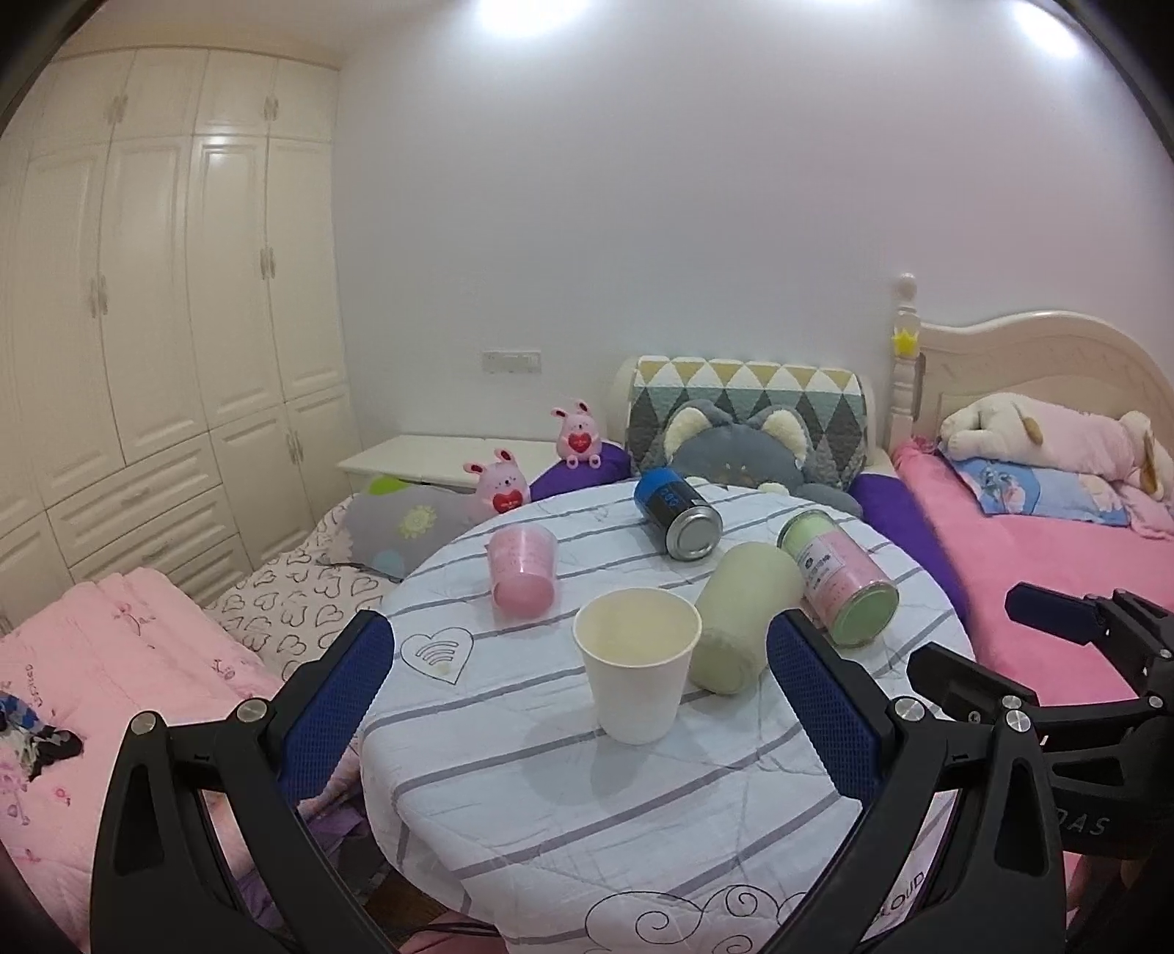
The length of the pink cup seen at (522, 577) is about 8.7 centimeters.
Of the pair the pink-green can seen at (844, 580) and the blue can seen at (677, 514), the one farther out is the blue can.
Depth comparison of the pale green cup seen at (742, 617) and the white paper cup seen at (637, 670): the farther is the pale green cup.
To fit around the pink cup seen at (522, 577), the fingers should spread 5.7 centimeters.
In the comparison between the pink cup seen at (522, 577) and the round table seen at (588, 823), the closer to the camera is the round table.
